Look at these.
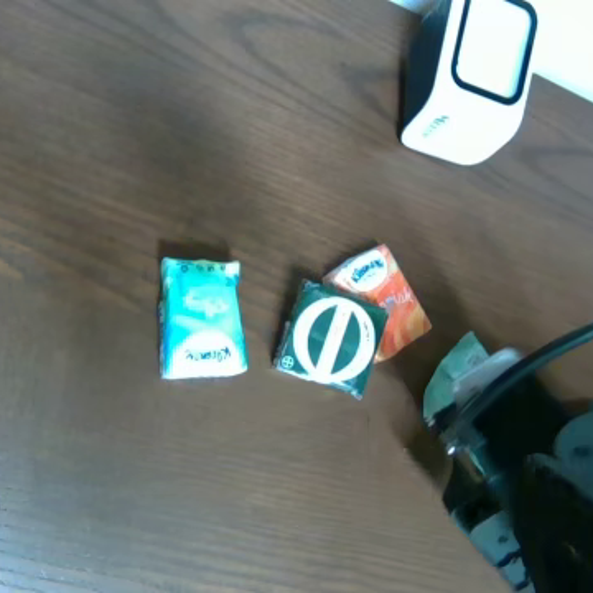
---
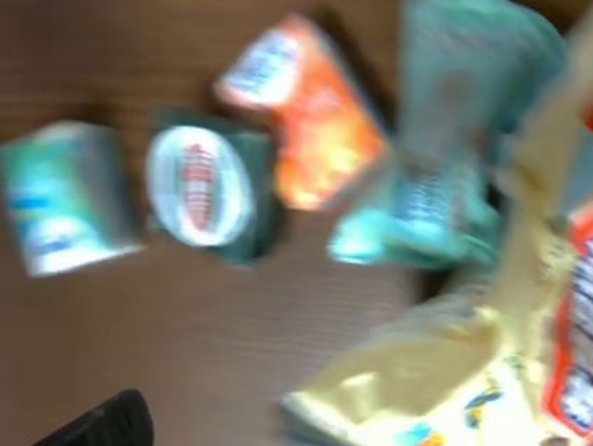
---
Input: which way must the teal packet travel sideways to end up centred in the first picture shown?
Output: Right.
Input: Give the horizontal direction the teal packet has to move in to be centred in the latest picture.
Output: Right.
